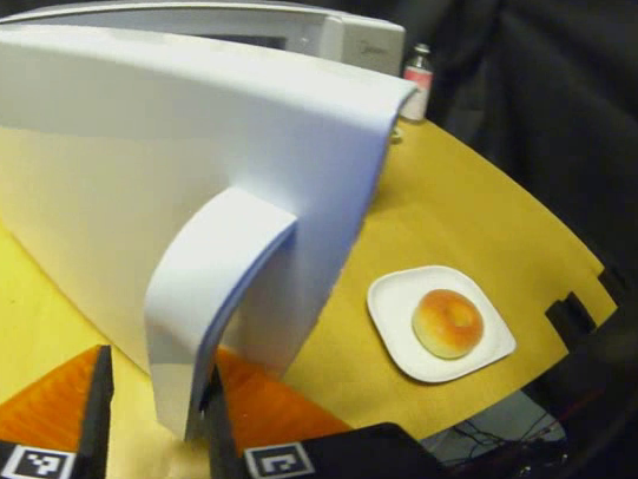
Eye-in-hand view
Could you check if point (230, 25) is closer to the camera than 12 cm? Reply YES or NO. NO
Estimate the distance between the camera and point (125, 401). Answer in cm. 22.1
Assess if point (96, 111) is at a larger distance from the camera than point (165, 61). Reply YES or NO. YES
For the log: distance between point (48, 175) and the white microwave oven located at (176, 149)? Answer in cm. 11.4
Camera distance of the white microwave oven located at (176, 149)? Answer in cm. 10.4
